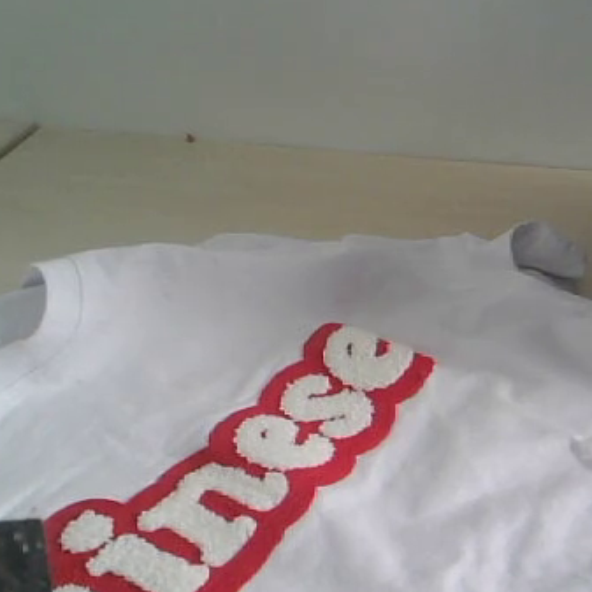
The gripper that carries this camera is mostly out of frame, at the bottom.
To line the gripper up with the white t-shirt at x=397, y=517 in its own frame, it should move 0.1 centimetres to the right and 11.6 centimetres down.
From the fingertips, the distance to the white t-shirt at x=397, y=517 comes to 24.0 centimetres.
